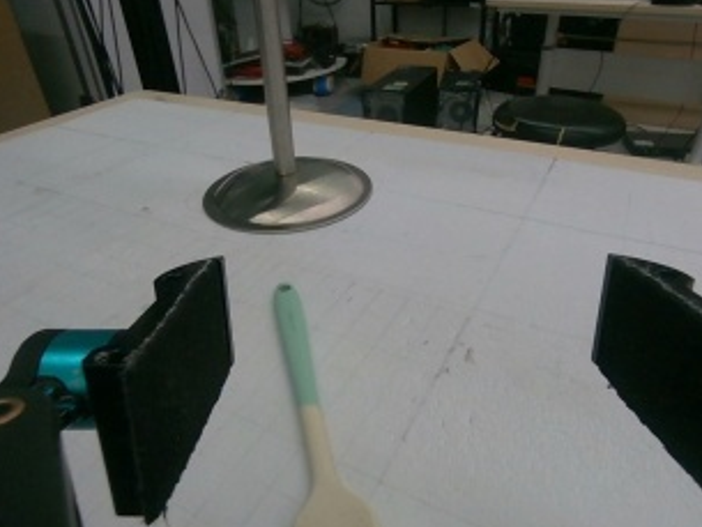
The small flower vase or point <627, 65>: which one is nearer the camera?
I can't see the small flower vase here.
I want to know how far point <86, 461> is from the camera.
Around 22.6 cm.
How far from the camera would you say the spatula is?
About 25.1 cm from the camera.
